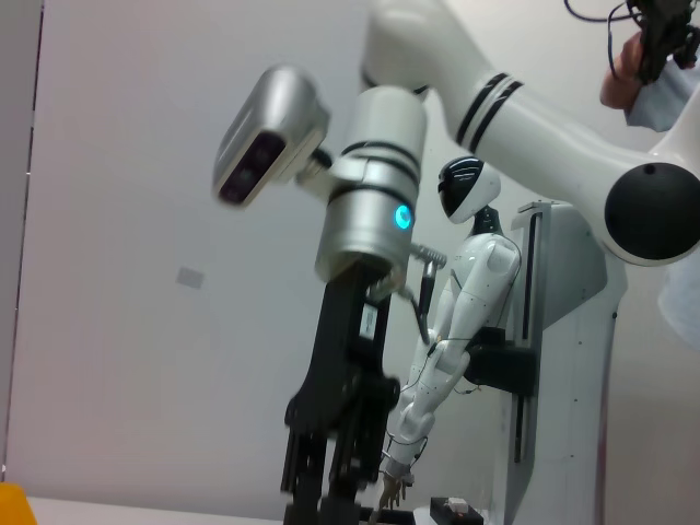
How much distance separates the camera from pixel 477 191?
6.800 feet

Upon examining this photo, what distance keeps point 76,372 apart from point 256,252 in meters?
0.254

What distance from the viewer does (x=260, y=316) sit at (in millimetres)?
794

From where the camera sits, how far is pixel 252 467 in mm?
789

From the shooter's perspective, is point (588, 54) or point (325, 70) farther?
point (588, 54)

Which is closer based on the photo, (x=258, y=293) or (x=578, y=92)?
(x=258, y=293)

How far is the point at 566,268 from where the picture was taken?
195.7 centimetres

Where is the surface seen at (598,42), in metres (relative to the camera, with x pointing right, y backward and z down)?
(0.978, -2.569, -0.855)

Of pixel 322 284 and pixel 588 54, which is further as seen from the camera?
pixel 588 54

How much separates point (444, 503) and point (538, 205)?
0.986m

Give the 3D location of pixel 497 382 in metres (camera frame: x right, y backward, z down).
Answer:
(0.460, -1.992, 0.348)

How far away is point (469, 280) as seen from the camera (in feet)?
6.421

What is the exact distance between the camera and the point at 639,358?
262.9 cm

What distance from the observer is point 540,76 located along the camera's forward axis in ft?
8.456

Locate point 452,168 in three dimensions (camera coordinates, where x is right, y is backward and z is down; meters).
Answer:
(0.347, -2.109, -0.306)

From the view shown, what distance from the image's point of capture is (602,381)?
6.578 feet

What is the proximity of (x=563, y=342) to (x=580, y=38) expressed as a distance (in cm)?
126.3

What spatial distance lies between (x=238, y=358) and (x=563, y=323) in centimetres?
143.3

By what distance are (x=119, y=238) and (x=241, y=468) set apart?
1.010 feet

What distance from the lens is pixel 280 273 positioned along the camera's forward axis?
0.796 metres

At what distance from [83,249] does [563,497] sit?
1701 mm
